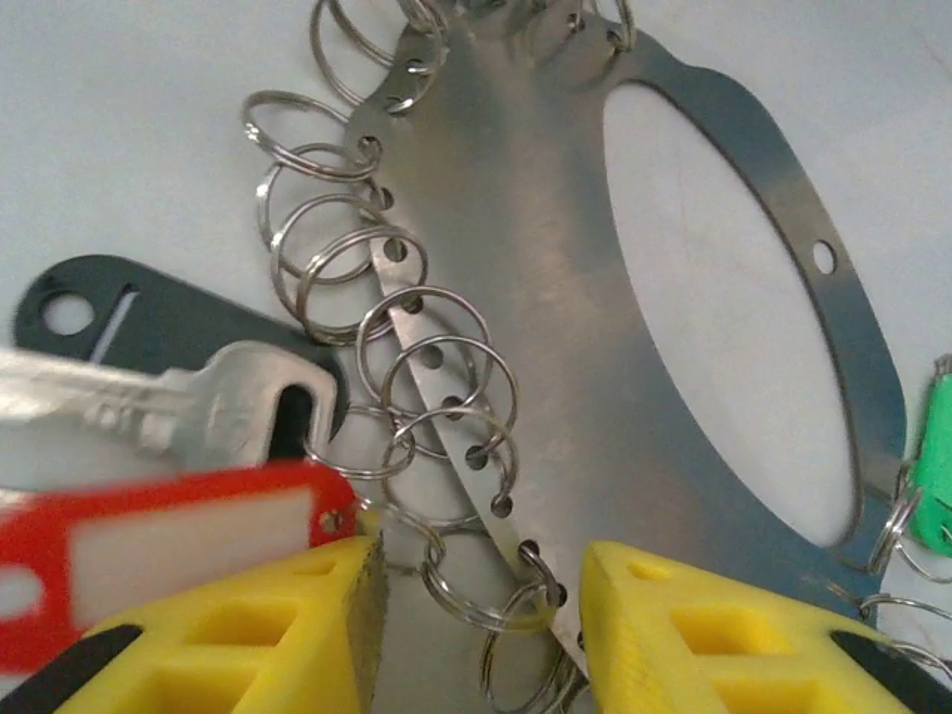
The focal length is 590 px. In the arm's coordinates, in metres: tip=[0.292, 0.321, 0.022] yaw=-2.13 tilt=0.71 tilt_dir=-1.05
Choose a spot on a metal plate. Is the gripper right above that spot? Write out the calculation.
Metal plate: pixel (494, 167)
Going straight down, the gripper lands at: (461, 556)
Gap right in the image ~ 0.007 m
Gap up in the image ~ 0.073 m
Image right, in the arm's axes = (cos(yaw), sin(yaw)) = (cos(-2.13), sin(-2.13)) = (-0.531, -0.848)
Image up, in the arm's axes = (-sin(yaw), cos(yaw)) = (0.848, -0.531)
Move = gap right * image right + gap up * image up = 0.007 * (-0.531, -0.848) + 0.073 * (0.848, -0.531) = (0.058, -0.045) m
New position = tip + move = (0.292, 0.321) + (0.058, -0.045) = (0.350, 0.276) m
Length of the move = sqrt(0.058**2 + (-0.045)**2) = 0.073 m
Lined up (within 0.02 m)? 0.073 >= 0.02, so no
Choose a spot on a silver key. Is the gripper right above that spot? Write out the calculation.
Silver key: pixel (206, 417)
Going straight down, the gripper lands at: (461, 556)
Gap right in the image ~ -0.042 m
Gap up in the image ~ 0.023 m
Image right, in the arm's axes = (cos(yaw), sin(yaw)) = (cos(-2.13), sin(-2.13)) = (-0.531, -0.848)
Image up, in the arm's axes = (-sin(yaw), cos(yaw)) = (0.848, -0.531)
Move = gap right * image right + gap up * image up = -0.042 * (-0.531, -0.848) + 0.023 * (0.848, -0.531) = (0.042, 0.023) m
New position = tip + move = (0.292, 0.321) + (0.042, 0.023) = (0.334, 0.344) m
Length of the move = sqrt(0.042**2 + 0.023**2) = 0.048 m
Lined up (within 0.02 m)? 0.048 >= 0.02, so no
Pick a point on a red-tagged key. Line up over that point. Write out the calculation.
Red-tagged key: pixel (104, 551)
Going straight down, the gripper lands at: (461, 556)
Gap right in the image ~ -0.053 m
Gap up in the image ~ 0.005 m
Image right, in the arm's axes = (cos(yaw), sin(yaw)) = (cos(-2.13), sin(-2.13)) = (-0.531, -0.848)
Image up, in the arm's axes = (-sin(yaw), cos(yaw)) = (0.848, -0.531)
Move = gap right * image right + gap up * image up = -0.053 * (-0.531, -0.848) + 0.005 * (0.848, -0.531) = (0.032, 0.042) m
New position = tip + move = (0.292, 0.321) + (0.032, 0.042) = (0.324, 0.363) m
Length of the move = sqrt(0.032**2 + 0.042**2) = 0.053 m
Lined up before the move (within 0.02 m)? 0.053 >= 0.02, so no
